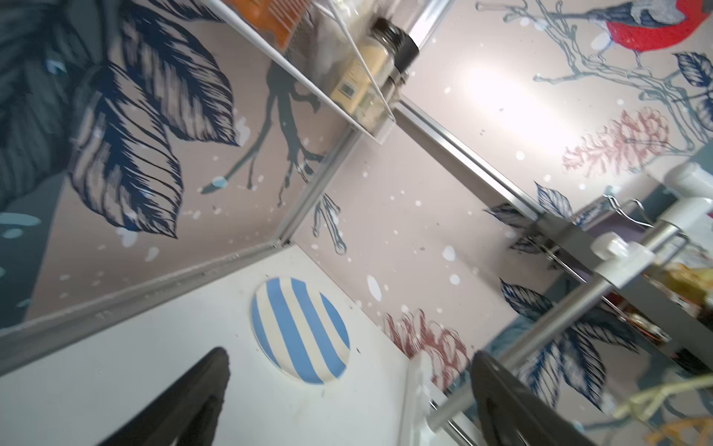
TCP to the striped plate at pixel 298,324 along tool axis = 246 mm.
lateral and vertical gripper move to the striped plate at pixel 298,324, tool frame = Left: 93 mm, down: 260 mm.
